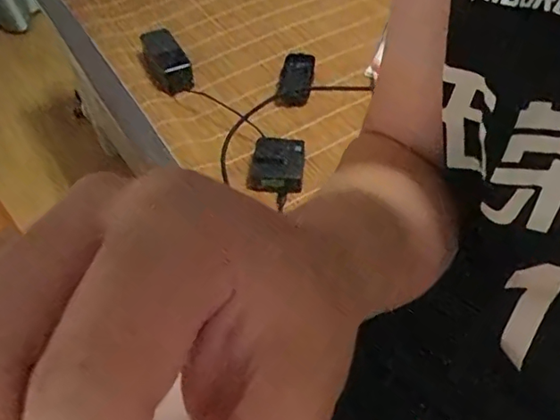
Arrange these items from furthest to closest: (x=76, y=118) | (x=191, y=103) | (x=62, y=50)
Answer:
(x=62, y=50), (x=76, y=118), (x=191, y=103)

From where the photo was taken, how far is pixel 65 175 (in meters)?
1.205

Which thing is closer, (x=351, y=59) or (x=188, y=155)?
(x=188, y=155)

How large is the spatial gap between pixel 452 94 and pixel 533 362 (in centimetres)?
16.4

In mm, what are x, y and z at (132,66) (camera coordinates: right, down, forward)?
(-251, -244, 925)

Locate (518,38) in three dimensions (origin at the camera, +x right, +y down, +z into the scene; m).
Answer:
(0.105, -0.075, 0.241)

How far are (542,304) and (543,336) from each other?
21 mm

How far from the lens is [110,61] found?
0.898 metres

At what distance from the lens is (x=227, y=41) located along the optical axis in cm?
98.7

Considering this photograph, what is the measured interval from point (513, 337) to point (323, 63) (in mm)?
687

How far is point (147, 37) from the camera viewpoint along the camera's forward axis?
0.933 metres

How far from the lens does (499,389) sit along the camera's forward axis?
12.80 inches

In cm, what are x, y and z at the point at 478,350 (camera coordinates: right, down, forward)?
(12.0, 8.5, 33.1)

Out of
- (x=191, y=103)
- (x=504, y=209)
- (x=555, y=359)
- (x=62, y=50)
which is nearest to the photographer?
(x=504, y=209)

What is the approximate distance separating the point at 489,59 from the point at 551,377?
0.187m

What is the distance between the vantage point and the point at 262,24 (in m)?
1.019

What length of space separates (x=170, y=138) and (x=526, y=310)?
0.630 metres

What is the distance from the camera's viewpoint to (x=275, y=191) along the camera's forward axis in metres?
0.751

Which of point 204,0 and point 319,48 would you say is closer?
point 319,48

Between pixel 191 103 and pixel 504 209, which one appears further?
pixel 191 103

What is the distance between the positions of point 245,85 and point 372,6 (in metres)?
0.358

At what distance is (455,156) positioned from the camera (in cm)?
30.9

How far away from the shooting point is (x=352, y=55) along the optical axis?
95.1cm
